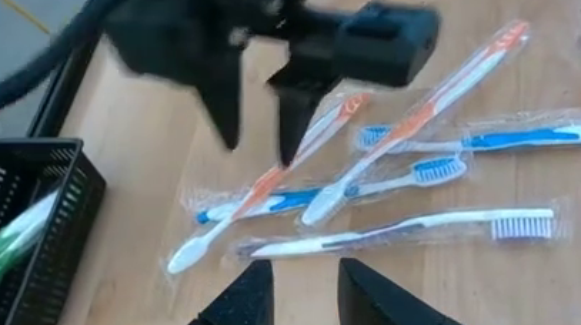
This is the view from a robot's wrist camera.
Lining my fingers up with the white toothbrush at (507, 40) takes a sideways move of 15.2 cm right.
Measured in the wrist cam image, the white toothbrush at (507, 40)'s vertical distance from the end effector's aim line is 4.8 cm up.
The white toothbrush at (507, 40) appears at a camera distance of 30.1 cm.
